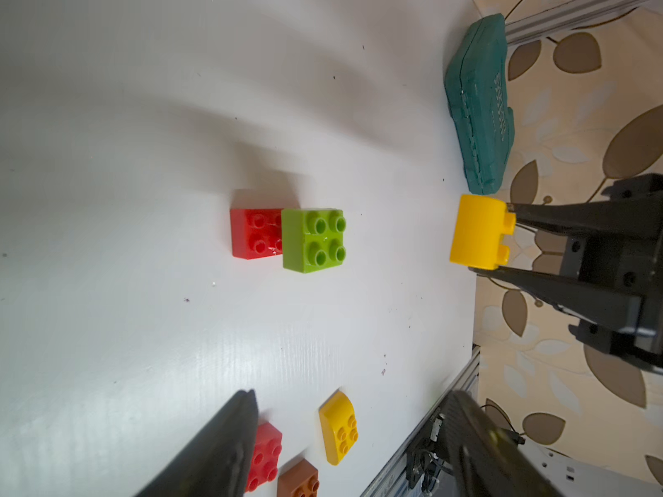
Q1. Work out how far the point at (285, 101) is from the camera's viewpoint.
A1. Maybe 22 cm.

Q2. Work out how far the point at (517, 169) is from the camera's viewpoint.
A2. Maybe 65 cm.

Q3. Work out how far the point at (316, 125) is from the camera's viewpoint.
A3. Maybe 25 cm.

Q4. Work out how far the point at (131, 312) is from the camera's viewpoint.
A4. Maybe 16 cm.

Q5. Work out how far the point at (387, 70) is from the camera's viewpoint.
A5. Maybe 32 cm.

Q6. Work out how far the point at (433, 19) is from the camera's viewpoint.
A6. Maybe 39 cm.

